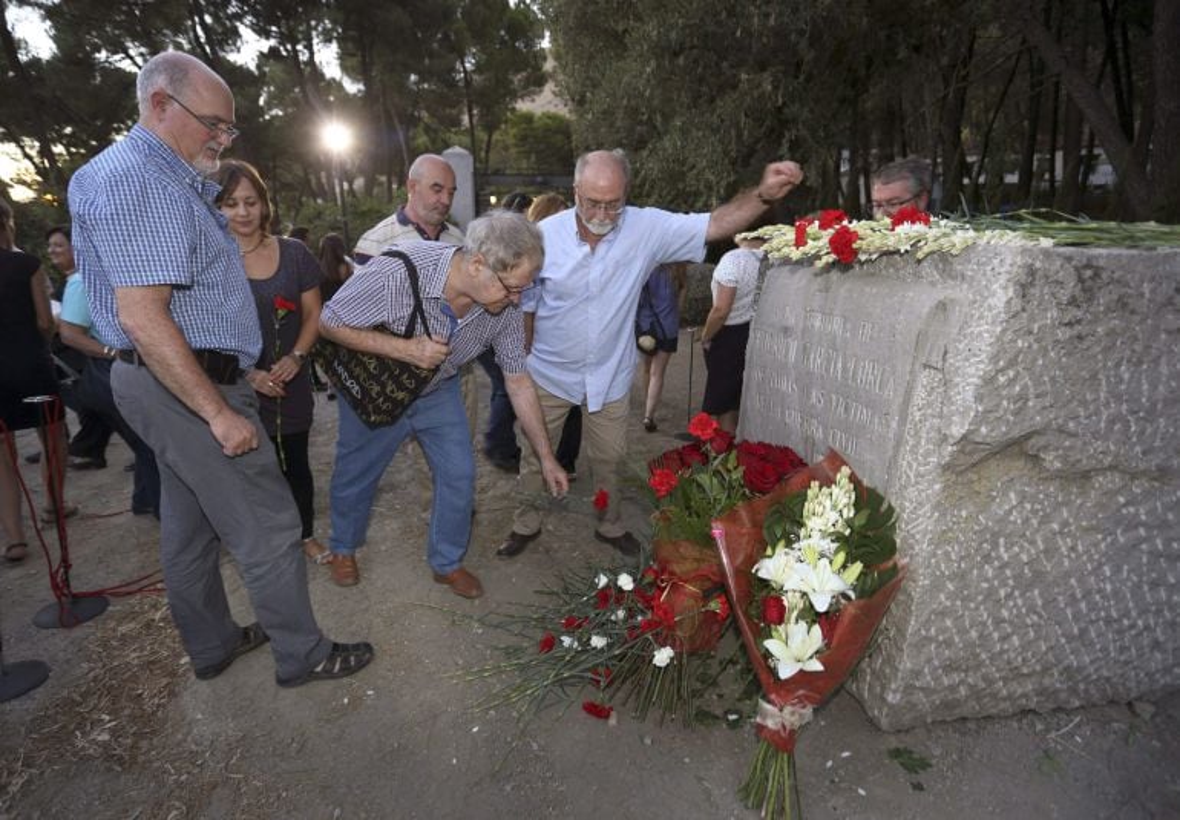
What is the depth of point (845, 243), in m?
2.410
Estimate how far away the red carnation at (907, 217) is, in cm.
235.9
